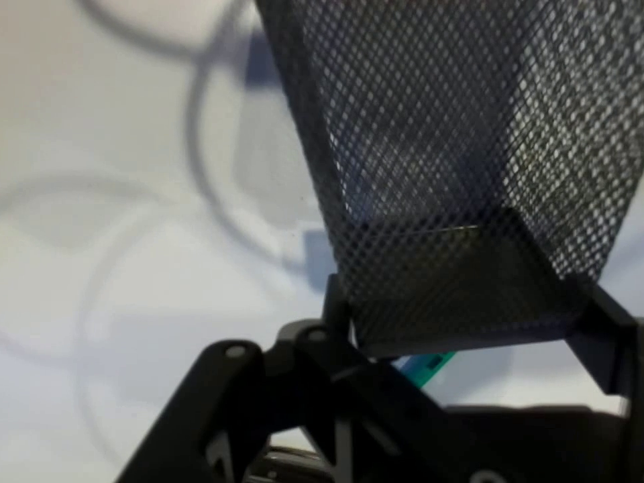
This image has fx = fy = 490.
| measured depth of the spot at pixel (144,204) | 21 centimeters |
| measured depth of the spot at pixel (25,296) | 24 centimeters |
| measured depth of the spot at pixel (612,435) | 8 centimeters |
